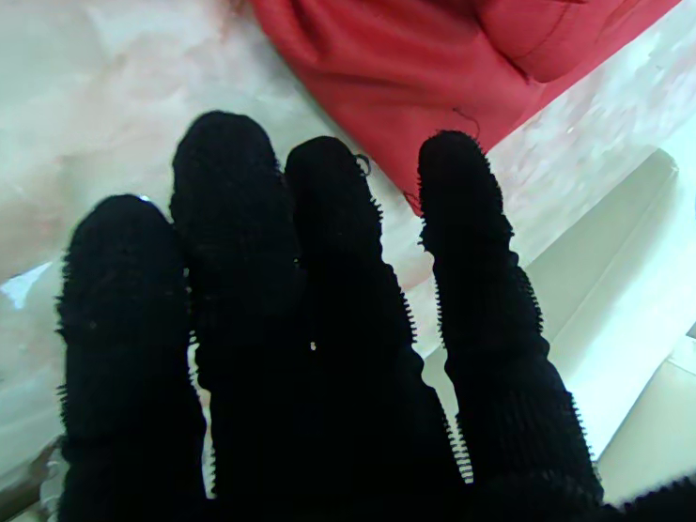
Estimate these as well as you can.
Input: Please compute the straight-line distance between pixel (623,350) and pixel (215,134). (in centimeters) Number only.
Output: 47.6
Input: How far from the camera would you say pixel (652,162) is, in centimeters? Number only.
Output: 55.1
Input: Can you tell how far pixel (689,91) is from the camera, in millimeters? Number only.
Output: 497
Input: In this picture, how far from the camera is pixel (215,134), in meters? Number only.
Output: 0.094
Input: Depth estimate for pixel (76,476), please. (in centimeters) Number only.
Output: 8.4
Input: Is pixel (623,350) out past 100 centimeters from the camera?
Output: No.
